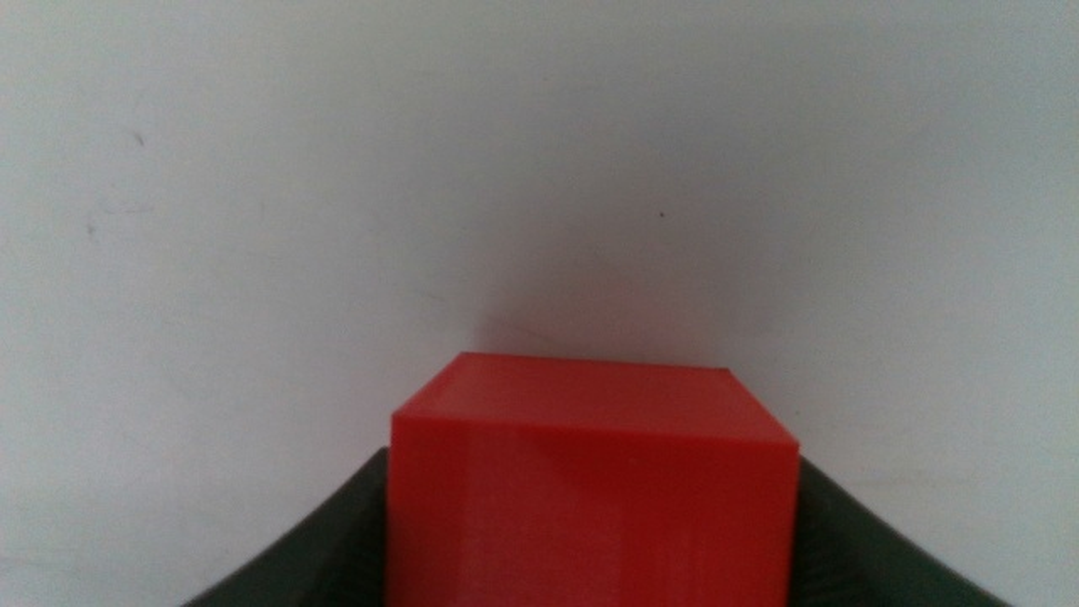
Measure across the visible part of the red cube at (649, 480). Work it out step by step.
True size ≈ 5.1 cm
Edge pixels: (388, 480), (796, 480)
Size in pixels = 796 - 388 = 408 px
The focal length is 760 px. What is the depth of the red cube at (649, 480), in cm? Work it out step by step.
Distance = focal length · true size / size in pixels = 760 · 5.1 / 408 = 9.5 cm
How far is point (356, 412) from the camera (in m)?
0.144
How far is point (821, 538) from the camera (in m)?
0.090
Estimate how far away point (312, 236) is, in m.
0.138
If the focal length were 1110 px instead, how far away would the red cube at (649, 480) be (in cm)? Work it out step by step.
Distance = focal length · true size / size in pixels = 1110 · 5.1 / 408 = 13.9 cm
